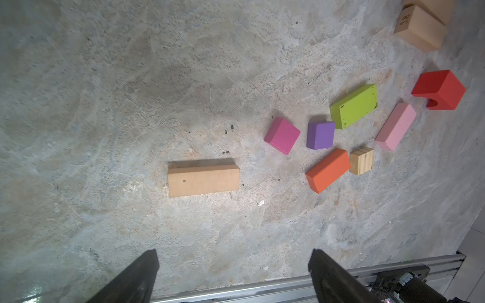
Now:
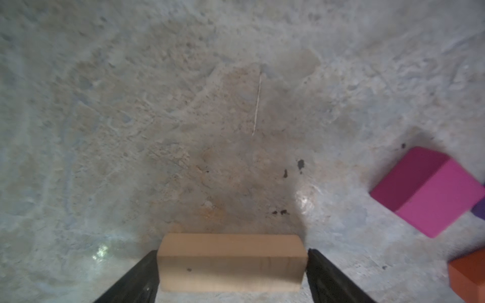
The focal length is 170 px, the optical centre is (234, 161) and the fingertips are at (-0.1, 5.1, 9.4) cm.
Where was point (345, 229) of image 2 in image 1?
[257, 159]
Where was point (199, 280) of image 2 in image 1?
[189, 187]
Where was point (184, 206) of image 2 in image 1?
[178, 152]
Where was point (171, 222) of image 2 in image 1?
[171, 162]
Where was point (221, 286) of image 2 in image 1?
[200, 190]
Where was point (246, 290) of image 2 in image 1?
[213, 191]
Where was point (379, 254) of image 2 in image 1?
[275, 172]
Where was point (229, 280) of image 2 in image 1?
[204, 185]
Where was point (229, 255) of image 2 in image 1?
[203, 171]
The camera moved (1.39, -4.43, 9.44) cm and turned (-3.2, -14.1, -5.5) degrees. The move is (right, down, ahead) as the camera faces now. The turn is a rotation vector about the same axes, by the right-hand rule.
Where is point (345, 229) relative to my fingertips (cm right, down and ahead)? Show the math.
Match in image 1: (257, 159)
Lens distortion: small
Without the rotation = (257, 159) rotated by (3.2, 14.1, 5.5) degrees = (303, 153)
Parallax in y = 153 - 229 = -76 px
Pixels from centre = 153 - 161 = -8 px
Depth = (focal length * move down - pixels from centre * move ahead) / parallax = (170 * (-4.43) - (-8) * 9.44) / (-76) = (-753.1 - (-75.52)) / (-76) = -677.58 / (-76) = 8.9 cm
Right of the camera: about 5.9 cm
Down from the camera: about 3.4 cm
Offset = (right, down, depth) - fingertips = (5.9, 3.4, 8.9) - (-0.1, 5.1, 9.4) = (6.0, -1.7, -0.5) cm
Would the fingertips close on that exact spot? no
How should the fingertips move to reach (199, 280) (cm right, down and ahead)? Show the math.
Match in image 1: (189, 187)
Lens distortion: small
Without the rotation = (189, 187) rotated by (3.2, 14.1, 5.5) degrees = (230, 174)
Parallax in y = 174 - 280 = -106 px
Pixels from centre = 174 - 161 = 13 px
Depth = (focal length * move down - pixels from centre * move ahead) / parallax = (170 * (-4.43) - 13 * 9.44) / (-106) = (-753.1 - 122.72) / (-106) = -875.82 / (-106) = 8.3 cm
Right of the camera: about -1.7 cm
Down from the camera: about 5.4 cm
Offset = (right, down, depth) - fingertips = (-1.7, 5.4, 8.3) - (-0.1, 5.1, 9.4) = (-1.6, 0.3, -1.1) cm
Would the fingertips close on that exact spot? yes
